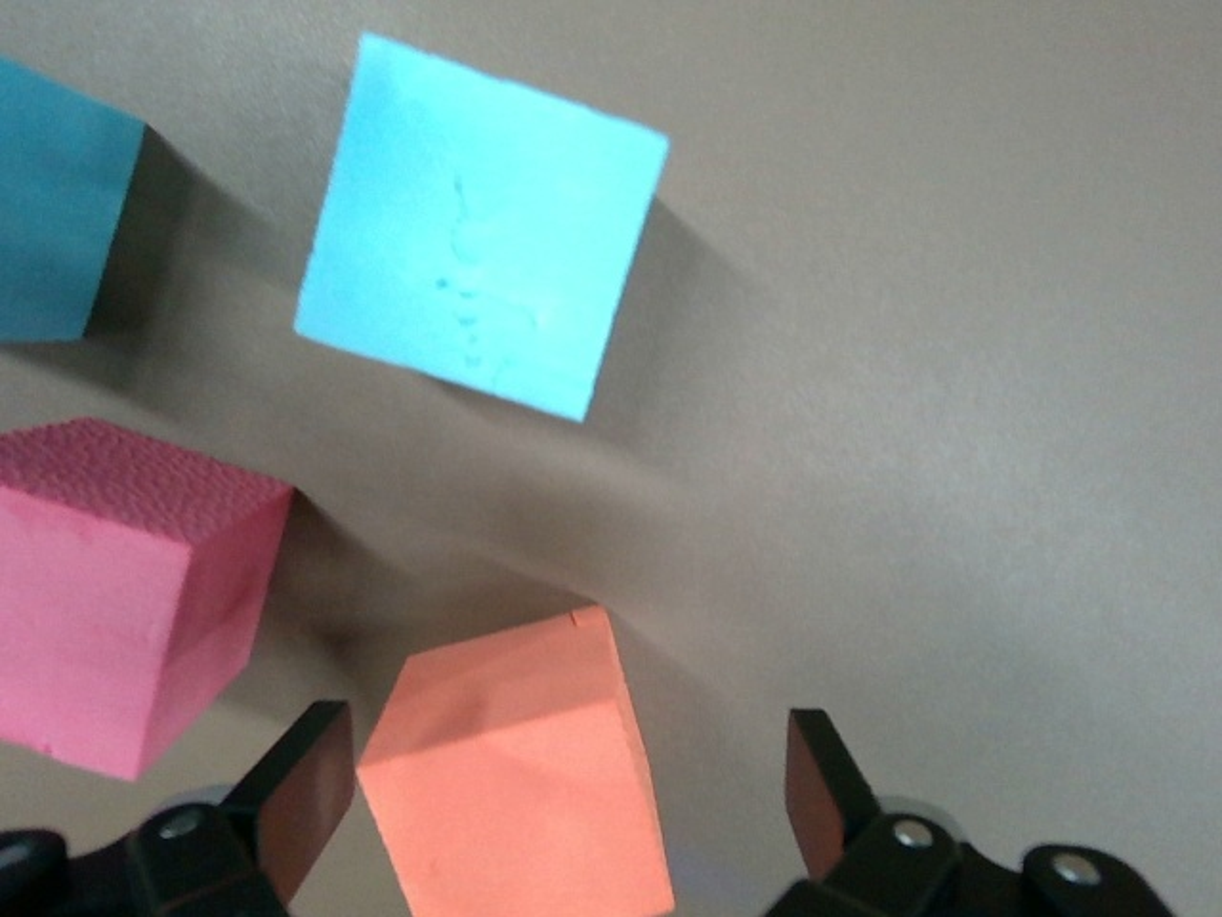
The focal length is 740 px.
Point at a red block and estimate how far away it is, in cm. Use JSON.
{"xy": [138, 543], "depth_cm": 15.5}
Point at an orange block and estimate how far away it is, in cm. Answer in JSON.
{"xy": [503, 772], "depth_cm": 16.9}
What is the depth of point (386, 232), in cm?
14.5
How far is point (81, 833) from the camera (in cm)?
23.3
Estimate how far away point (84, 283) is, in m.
0.19
